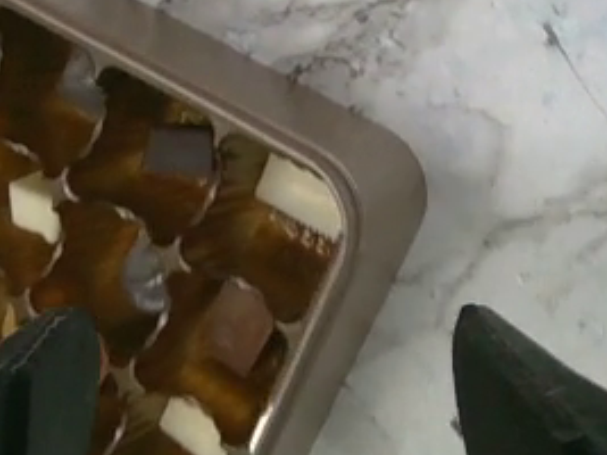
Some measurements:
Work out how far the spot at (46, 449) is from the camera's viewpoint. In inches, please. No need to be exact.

5 inches

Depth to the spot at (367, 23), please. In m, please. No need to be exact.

0.27 meters

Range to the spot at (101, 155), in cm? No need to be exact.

27 centimeters

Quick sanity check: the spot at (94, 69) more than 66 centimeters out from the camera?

no

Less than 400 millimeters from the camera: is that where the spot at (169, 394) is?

yes

